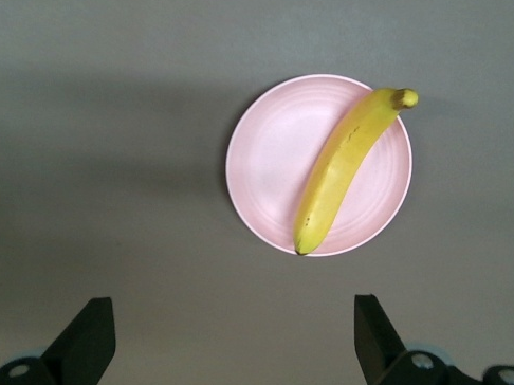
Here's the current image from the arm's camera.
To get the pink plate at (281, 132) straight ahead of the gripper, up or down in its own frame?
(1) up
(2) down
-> (1) up
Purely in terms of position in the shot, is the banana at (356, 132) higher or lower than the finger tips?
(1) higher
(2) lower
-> (1) higher
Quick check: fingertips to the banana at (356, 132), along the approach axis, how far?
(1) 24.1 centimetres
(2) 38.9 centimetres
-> (1) 24.1 centimetres
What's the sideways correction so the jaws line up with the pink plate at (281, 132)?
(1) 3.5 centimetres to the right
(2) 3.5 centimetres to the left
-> (1) 3.5 centimetres to the right
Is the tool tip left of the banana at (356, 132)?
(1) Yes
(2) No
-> (1) Yes
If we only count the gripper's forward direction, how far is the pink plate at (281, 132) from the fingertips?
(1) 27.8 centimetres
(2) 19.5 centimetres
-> (1) 27.8 centimetres
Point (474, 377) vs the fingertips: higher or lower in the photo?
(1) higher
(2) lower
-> (2) lower
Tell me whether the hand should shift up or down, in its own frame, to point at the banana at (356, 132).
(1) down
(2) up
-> (2) up
